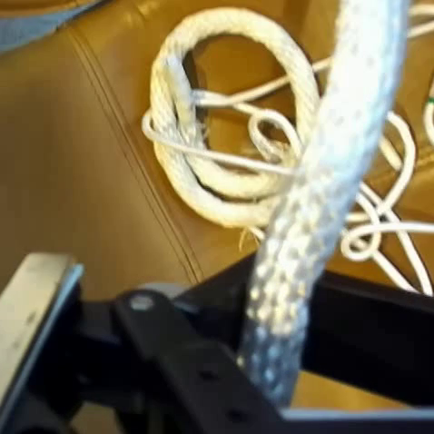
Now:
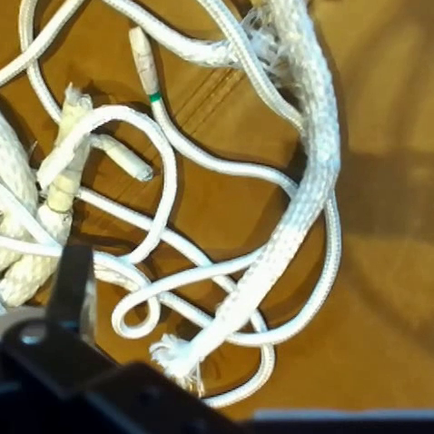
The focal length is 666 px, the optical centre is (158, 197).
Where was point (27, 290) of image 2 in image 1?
[276, 217]
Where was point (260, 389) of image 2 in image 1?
hidden
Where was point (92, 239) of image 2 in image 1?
hidden
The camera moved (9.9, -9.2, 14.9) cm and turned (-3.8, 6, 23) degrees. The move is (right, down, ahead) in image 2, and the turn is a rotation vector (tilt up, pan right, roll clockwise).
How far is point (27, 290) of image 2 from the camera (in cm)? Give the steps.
Match in image 1: (276, 217)
Lens distortion: small
With the camera's turn undone = (276, 217) rotated by (3.8, -6, -23) degrees = (197, 140)
Disparity in x = 197 - 27 = 170 px
Pixels from centre = 197 - 158 = 39 px
Depth = (focal length * move right - pixels from centre * move ahead) / disparity = (666 * 9.9 - 39 * 14.9) / 170 = (6593.4 - 581.1) / 170 = 6012.3 / 170 = 35.4 cm
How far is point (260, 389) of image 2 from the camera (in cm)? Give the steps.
Match in image 1: hidden, so can't triangulate
Estimated depth: about 35.8 cm
